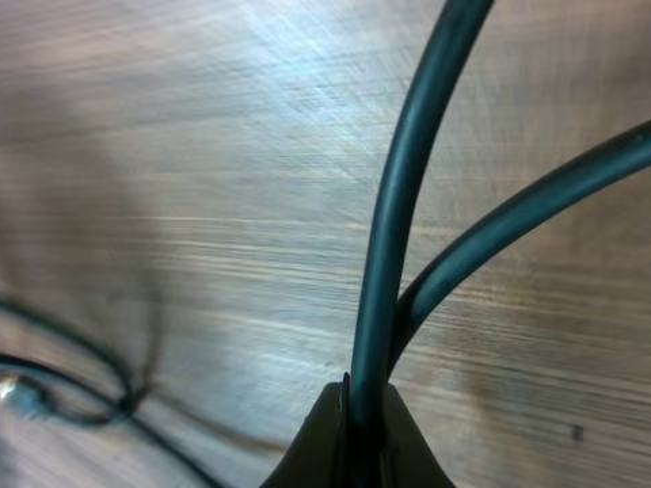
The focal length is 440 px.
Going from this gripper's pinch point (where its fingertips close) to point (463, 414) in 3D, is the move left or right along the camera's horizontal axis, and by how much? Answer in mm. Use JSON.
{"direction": "right", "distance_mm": 32}

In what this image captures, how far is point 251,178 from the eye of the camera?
0.141m

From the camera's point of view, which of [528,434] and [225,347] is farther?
[225,347]

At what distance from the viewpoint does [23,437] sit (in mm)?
277

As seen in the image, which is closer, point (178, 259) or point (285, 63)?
point (285, 63)

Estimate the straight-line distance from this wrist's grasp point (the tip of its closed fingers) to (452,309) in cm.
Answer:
3.9

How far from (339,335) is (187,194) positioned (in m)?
0.072

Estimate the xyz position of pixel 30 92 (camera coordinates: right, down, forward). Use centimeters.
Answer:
(-11.9, -6.2, 18.8)

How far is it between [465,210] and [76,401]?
223 mm

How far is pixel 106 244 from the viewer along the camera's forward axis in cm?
18.8

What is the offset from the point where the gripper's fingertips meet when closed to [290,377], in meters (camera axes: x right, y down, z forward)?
(-0.019, 0.012, 0.060)

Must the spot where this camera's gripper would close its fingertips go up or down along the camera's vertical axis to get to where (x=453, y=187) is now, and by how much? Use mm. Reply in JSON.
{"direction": "up", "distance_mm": 49}

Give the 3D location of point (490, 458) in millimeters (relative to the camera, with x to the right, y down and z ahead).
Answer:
(48, 62, 123)

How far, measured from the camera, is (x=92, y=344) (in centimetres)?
21.2

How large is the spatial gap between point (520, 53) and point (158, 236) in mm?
136

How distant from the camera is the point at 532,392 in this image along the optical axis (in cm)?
11.2

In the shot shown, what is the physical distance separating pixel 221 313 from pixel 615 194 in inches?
5.10

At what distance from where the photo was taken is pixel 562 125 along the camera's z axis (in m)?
0.094

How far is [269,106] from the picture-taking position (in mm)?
131

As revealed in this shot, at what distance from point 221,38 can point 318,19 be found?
1.33 inches

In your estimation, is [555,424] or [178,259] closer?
[555,424]

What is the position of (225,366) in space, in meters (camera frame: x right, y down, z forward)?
(-0.037, 0.046, 0.169)

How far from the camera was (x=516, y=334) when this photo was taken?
11.0 cm

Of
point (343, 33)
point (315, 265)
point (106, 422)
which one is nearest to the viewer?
point (343, 33)

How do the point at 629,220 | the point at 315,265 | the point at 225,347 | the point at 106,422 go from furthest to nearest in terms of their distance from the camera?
the point at 106,422 > the point at 225,347 > the point at 315,265 > the point at 629,220

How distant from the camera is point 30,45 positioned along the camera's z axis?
180mm

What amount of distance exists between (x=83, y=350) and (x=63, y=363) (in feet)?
0.077
